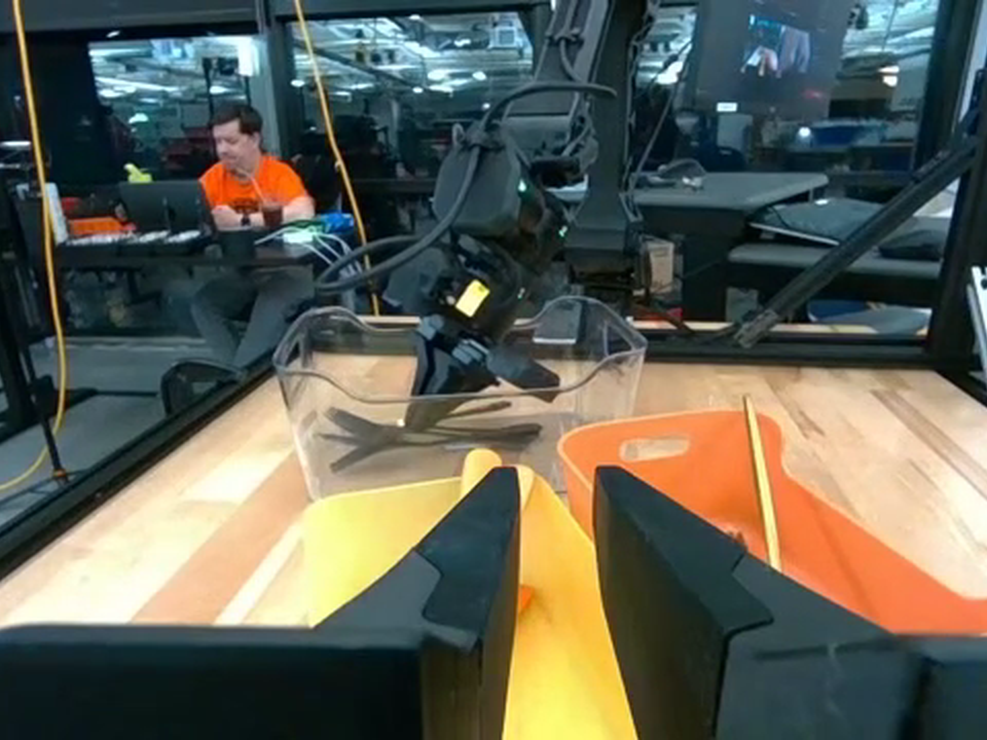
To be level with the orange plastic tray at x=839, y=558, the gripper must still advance 0.21 metres.
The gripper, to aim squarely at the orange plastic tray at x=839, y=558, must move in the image down.
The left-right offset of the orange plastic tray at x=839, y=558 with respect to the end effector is 0.18 metres right.
